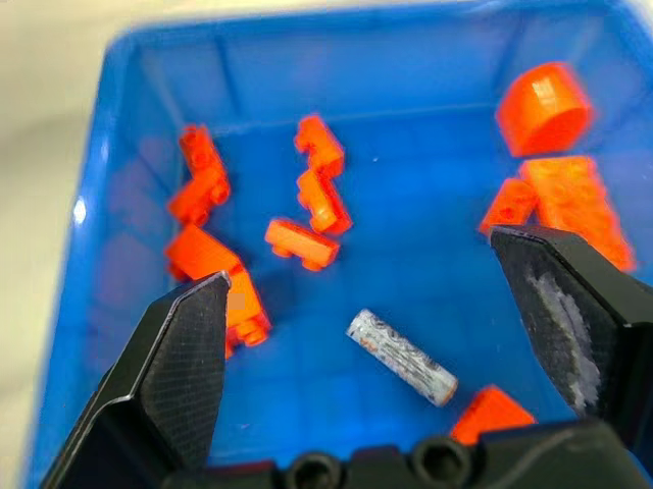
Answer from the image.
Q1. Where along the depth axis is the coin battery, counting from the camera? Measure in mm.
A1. not in view

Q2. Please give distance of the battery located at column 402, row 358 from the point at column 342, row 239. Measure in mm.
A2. 62 millimetres

